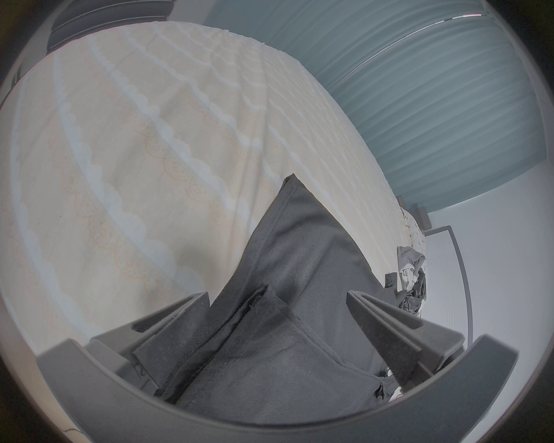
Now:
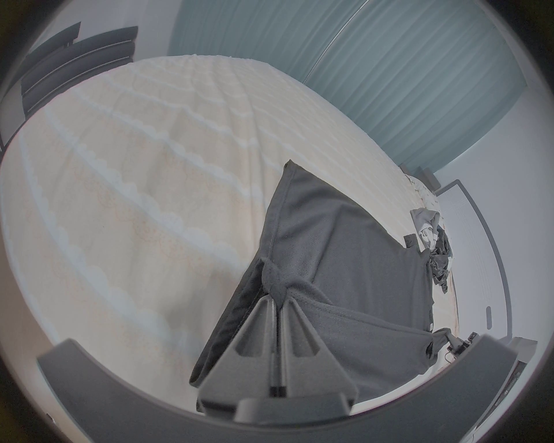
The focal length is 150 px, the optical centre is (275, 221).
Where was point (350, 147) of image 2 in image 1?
[357, 170]
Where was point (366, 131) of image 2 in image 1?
[375, 156]
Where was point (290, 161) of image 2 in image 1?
[293, 175]
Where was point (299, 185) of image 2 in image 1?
[296, 205]
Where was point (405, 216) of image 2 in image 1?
[391, 253]
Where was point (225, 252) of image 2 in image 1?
[189, 278]
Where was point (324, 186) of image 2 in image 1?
[321, 211]
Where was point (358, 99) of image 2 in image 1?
[376, 122]
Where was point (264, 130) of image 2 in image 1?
[273, 131]
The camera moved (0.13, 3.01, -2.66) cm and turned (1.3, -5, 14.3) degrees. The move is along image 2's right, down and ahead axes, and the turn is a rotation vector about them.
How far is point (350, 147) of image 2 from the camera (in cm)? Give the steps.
Match in image 1: (357, 170)
Lens distortion: too large to triangulate
Depth ≈ 46.2 cm
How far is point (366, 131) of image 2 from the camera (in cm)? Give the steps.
Match in image 1: (375, 156)
Lens distortion: too large to triangulate
Depth ≈ 121.9 cm
